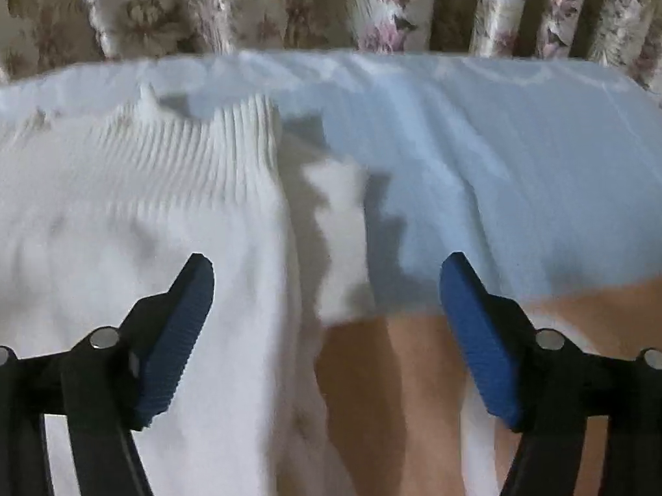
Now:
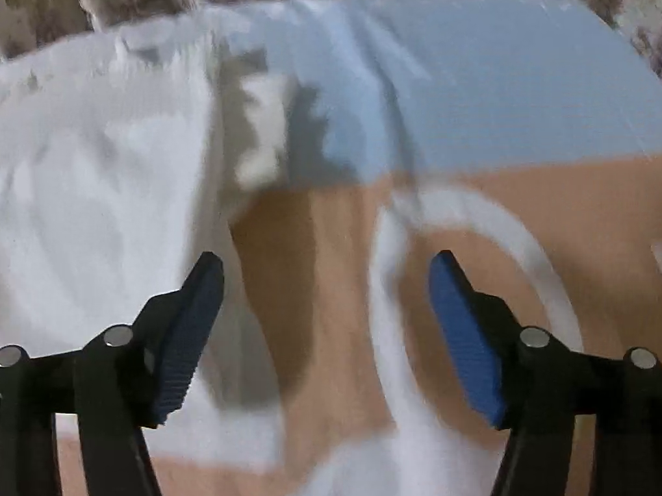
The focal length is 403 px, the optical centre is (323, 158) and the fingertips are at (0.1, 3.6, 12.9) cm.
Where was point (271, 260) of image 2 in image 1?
[362, 409]
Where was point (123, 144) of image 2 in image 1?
[158, 226]
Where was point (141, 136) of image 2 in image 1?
[179, 218]
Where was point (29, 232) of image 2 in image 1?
[48, 333]
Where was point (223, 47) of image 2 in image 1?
[274, 113]
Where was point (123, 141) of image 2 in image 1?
[157, 222]
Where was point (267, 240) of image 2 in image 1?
[356, 384]
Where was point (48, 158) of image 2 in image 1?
[65, 235]
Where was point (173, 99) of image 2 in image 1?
[216, 173]
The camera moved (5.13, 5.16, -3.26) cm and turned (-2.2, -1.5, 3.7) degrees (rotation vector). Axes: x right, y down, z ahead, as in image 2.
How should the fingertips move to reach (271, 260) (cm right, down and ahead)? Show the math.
Same point in image 1: (362, 409)
Lens distortion: too large to triangulate
Depth by eye ≈ 19.1 cm
Right of the camera ≈ -2.5 cm
Down from the camera ≈ 5.0 cm
Offset = (right, down, depth) - fingertips = (-2.5, 5.0, 19.1) - (0.1, 3.6, 12.9) = (-2.6, 1.4, 6.2) cm
Between the fingers? no
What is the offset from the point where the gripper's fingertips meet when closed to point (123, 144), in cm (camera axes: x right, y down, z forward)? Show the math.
Same point in image 1: (158, 226)
Lens distortion: too large to triangulate
Depth by eye ≈ 24.3 cm
Right of the camera ≈ -13.2 cm
Down from the camera ≈ -0.9 cm
Offset = (right, down, depth) - fingertips = (-13.2, -0.9, 24.3) - (0.1, 3.6, 12.9) = (-13.3, -4.5, 11.4) cm
Between the fingers? no
